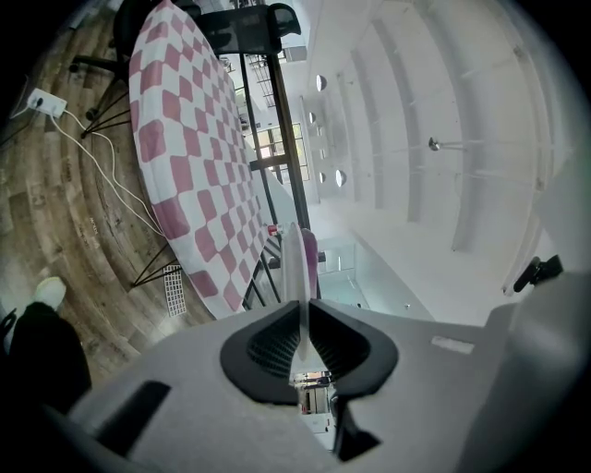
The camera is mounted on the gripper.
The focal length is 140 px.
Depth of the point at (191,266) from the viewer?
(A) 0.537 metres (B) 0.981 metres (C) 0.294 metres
(C) 0.294 metres
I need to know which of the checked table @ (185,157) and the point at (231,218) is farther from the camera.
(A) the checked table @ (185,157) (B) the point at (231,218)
(B) the point at (231,218)
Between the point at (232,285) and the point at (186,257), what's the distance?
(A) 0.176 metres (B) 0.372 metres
(A) 0.176 metres
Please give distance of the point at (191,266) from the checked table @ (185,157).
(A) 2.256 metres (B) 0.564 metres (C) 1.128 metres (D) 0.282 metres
(D) 0.282 metres
